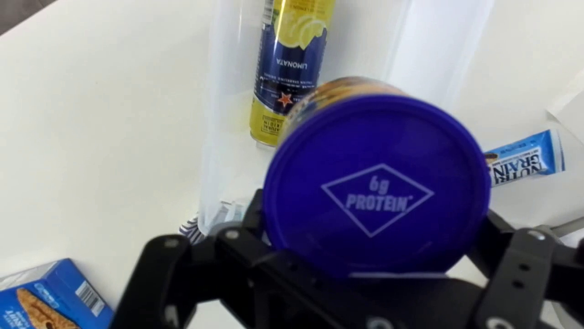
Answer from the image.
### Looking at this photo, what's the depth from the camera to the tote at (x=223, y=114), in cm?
about 36.5 cm

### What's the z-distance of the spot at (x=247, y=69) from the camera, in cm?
about 34.0 cm

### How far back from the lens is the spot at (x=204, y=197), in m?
about 0.406 m

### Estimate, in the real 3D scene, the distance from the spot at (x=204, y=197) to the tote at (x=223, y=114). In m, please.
about 0.107 m

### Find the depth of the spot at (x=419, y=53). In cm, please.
about 31.7 cm

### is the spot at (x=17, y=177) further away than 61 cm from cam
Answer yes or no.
no

